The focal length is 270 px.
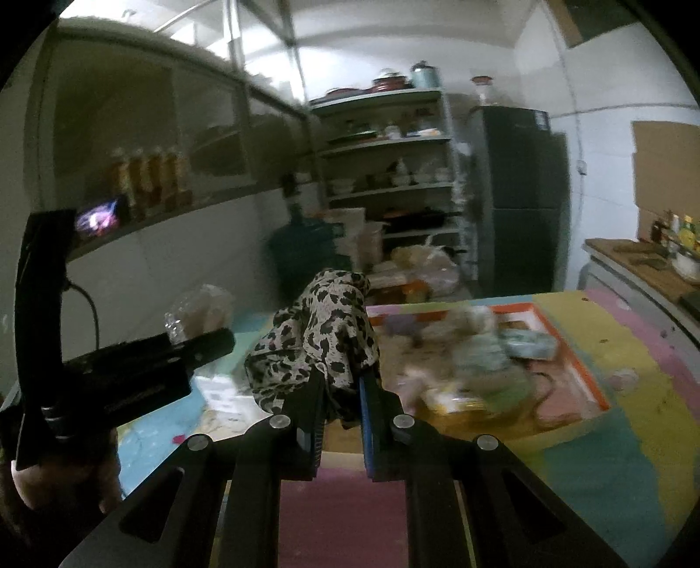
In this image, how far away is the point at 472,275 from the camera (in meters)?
2.19

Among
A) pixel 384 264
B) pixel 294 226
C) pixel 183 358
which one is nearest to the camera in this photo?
pixel 183 358

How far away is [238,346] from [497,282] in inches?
76.98

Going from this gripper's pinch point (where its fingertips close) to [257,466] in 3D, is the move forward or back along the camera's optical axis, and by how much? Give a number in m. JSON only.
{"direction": "back", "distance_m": 0.073}

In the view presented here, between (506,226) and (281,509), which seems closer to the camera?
(281,509)

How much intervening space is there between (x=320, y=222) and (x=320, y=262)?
16.2 centimetres

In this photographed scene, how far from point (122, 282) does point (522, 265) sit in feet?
7.25

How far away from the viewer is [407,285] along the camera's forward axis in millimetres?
1027

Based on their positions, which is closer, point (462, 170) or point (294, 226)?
point (294, 226)

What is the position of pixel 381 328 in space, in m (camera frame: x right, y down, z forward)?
(0.049, 0.040, 0.356)

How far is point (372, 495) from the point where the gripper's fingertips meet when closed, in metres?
0.14

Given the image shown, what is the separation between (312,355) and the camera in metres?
0.12

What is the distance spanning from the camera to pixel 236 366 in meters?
0.28

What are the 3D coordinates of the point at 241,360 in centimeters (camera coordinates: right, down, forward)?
(-12.0, 7.3, 29.3)

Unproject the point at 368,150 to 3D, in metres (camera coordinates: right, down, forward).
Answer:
(0.182, -1.132, 1.834)

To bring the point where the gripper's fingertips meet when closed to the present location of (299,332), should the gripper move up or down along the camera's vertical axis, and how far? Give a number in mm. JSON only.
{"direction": "up", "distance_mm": 20}

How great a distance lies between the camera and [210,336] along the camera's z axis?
0.524 ft

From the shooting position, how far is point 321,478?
0.21 metres

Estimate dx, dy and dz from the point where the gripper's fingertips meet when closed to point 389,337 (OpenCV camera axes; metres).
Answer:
(0.053, 0.012, 0.197)

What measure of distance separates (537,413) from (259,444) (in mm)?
262

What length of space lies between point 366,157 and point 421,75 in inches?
32.53

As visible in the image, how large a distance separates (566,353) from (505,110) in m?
1.78

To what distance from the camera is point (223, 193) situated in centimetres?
82.1

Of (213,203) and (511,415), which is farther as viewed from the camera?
(213,203)

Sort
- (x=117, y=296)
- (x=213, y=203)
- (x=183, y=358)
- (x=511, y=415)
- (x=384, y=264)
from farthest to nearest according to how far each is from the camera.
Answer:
(x=384, y=264)
(x=213, y=203)
(x=117, y=296)
(x=511, y=415)
(x=183, y=358)

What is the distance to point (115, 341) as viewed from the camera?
38.0cm

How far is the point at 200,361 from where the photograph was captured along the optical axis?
0.14 m
